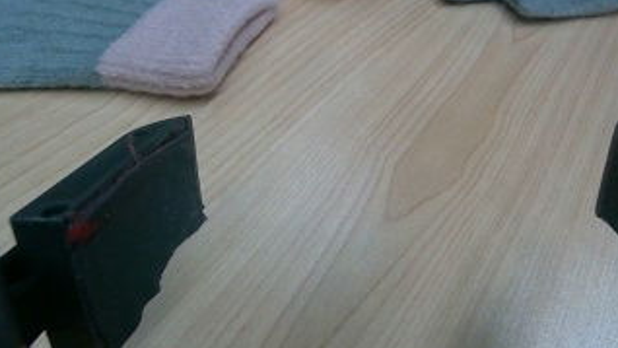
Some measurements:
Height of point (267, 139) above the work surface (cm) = 0.0
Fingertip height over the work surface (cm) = 3.8
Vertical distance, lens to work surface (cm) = 12.3
